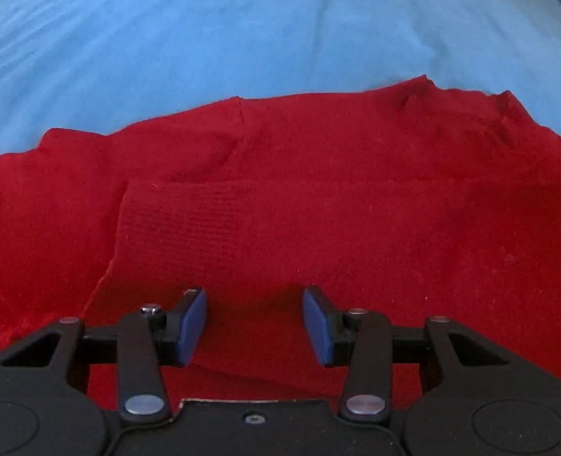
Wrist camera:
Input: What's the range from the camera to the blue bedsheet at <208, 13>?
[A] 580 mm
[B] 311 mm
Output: [B]
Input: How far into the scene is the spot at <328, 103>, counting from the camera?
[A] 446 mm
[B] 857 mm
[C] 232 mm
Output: [C]
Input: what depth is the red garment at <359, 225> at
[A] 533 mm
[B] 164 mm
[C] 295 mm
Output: [B]
